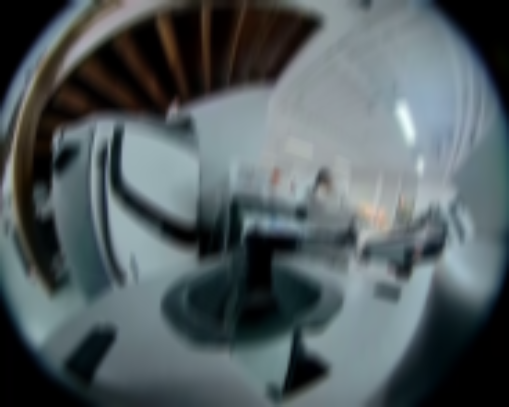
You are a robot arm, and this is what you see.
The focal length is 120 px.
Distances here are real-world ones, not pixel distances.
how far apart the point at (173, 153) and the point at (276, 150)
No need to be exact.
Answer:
4.9 m
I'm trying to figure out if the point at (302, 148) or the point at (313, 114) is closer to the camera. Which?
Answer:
The point at (313, 114)
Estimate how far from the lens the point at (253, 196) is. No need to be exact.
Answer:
0.3 m
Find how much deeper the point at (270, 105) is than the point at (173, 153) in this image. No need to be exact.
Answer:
1.6 m
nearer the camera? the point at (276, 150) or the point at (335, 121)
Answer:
The point at (335, 121)
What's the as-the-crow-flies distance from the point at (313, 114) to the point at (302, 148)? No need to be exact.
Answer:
1.9 m
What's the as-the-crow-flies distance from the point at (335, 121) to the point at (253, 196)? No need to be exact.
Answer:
3.3 m
